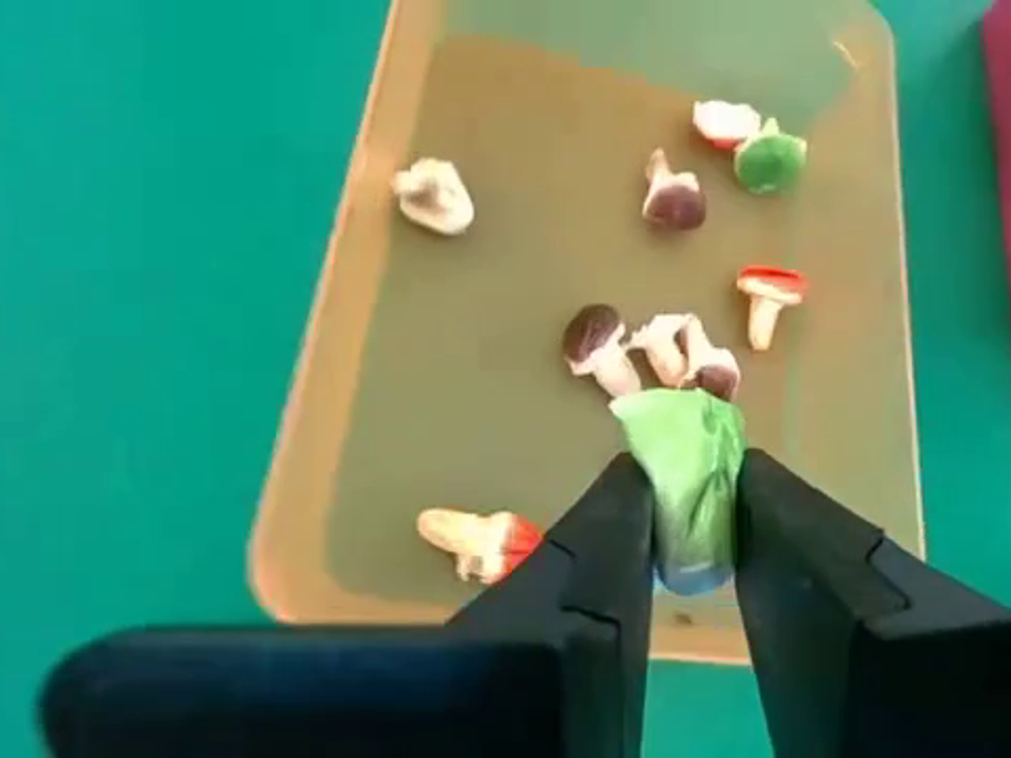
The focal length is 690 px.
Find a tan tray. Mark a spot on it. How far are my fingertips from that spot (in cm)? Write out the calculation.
Where the fingertips would meet: pixel (676, 495), depth ≈ 10.9 cm
Tan tray: pixel (371, 390), depth ≈ 23.6 cm
Ahead = object depth − fingertip depth = 23.6 − 10.9 = 12.7 cm
Right of the fingertips ≈ -9.3 cm
Down from the fingertips ≈ -1.4 cm
Distance = √(ahead² + right² + down²) = √(12.7² + (-9.3)² + (-1.4)²) = 15.8 cm
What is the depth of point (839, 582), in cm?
6.6
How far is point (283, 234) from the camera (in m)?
0.244
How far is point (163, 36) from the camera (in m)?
0.255
